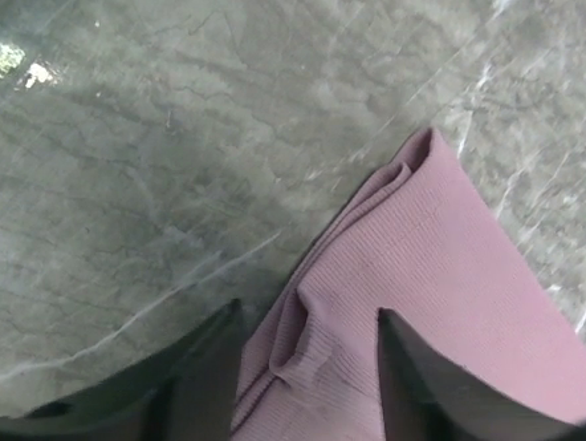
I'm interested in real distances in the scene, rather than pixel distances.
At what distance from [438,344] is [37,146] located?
0.17 metres

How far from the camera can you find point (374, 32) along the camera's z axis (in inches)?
7.35

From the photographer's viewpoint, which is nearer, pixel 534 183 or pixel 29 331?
pixel 29 331

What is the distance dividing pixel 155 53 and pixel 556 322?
22.3cm

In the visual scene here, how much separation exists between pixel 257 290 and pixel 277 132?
0.180 ft

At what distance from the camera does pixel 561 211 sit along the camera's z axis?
0.24m

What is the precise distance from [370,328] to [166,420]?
0.13 m

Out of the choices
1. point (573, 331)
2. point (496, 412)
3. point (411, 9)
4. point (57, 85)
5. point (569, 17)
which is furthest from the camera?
point (573, 331)

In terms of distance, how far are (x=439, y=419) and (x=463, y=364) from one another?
175mm

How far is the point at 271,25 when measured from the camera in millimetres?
171

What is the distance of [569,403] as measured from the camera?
0.27 meters

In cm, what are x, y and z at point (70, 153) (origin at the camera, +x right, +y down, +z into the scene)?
(-6.3, -1.9, 15.4)

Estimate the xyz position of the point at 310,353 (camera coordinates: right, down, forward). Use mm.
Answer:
(7, 51, 196)

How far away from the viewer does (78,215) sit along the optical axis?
15.7 cm

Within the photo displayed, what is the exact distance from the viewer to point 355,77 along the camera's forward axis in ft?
0.61

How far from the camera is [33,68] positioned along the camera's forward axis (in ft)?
0.48

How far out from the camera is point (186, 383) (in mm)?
93

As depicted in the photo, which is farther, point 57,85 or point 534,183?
point 534,183

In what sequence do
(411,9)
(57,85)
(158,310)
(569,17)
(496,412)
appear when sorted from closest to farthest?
1. (496,412)
2. (57,85)
3. (158,310)
4. (411,9)
5. (569,17)

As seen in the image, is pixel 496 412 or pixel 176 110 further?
pixel 176 110

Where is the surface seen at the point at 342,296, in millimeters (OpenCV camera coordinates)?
(19, 30, 198)

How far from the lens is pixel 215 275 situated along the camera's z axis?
0.579 feet

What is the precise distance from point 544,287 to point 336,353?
0.386 feet
